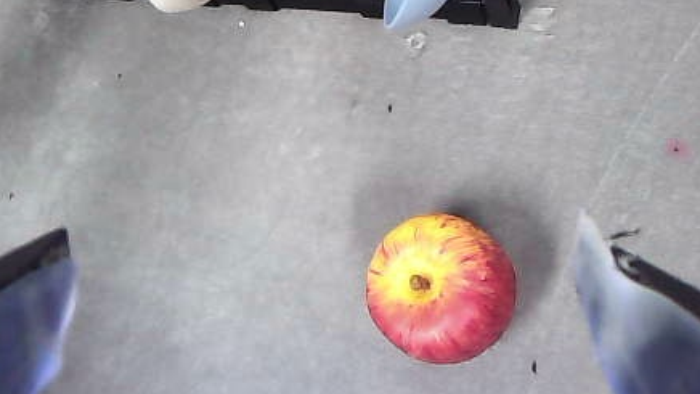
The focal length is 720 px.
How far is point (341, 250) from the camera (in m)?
0.43
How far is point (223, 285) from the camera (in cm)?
45.3
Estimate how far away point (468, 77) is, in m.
0.43
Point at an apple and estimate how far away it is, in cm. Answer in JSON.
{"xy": [442, 277], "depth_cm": 33.9}
